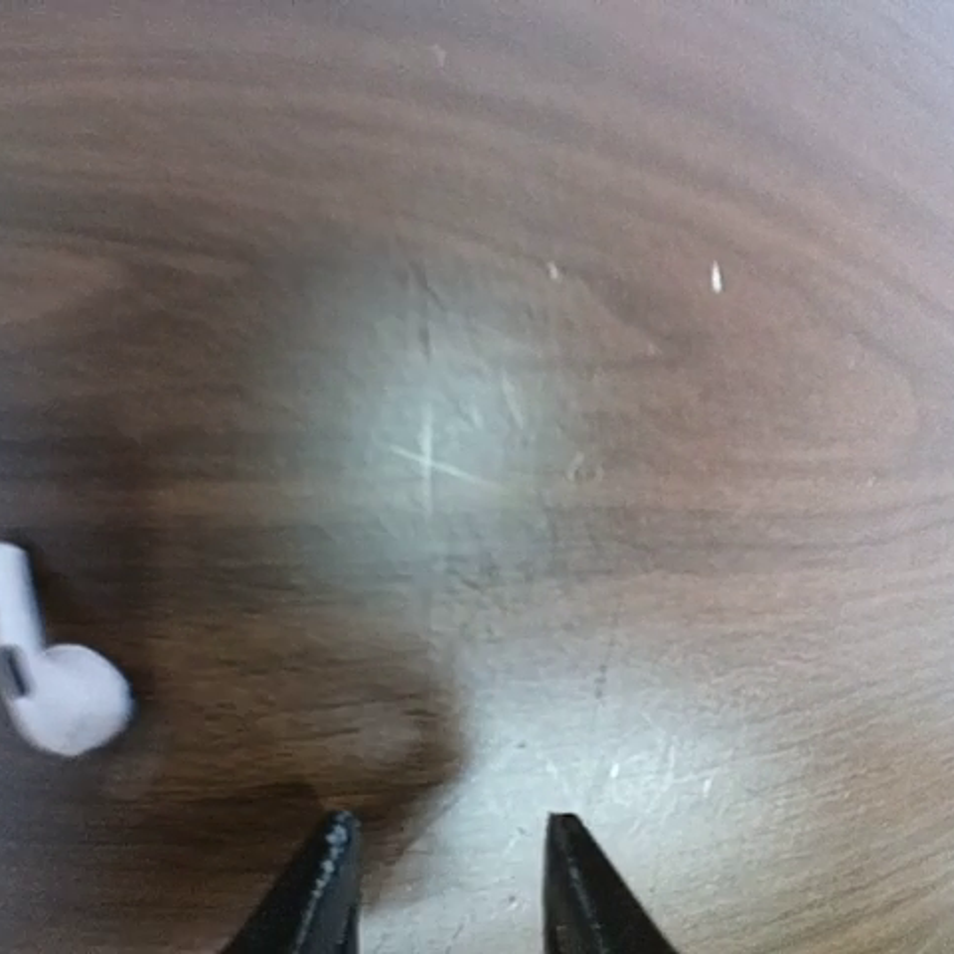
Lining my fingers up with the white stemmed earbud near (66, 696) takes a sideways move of 5.6 cm left.
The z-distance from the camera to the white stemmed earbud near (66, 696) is 8.4 cm.
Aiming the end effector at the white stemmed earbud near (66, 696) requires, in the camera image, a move up.
